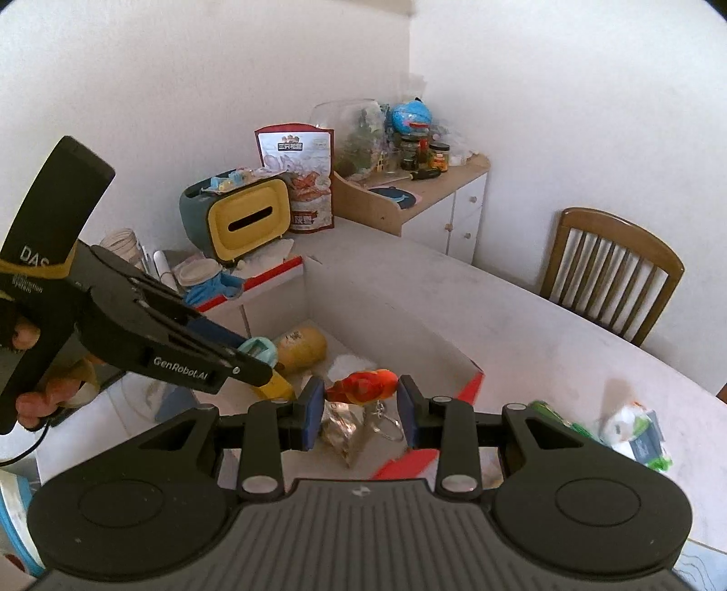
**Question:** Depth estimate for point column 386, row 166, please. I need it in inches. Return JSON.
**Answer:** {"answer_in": 35.9}

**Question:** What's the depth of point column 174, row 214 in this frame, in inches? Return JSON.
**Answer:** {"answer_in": 24.6}

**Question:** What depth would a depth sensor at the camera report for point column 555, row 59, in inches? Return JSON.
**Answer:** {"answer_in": 27.0}

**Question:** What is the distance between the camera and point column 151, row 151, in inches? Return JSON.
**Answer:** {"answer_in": 20.6}

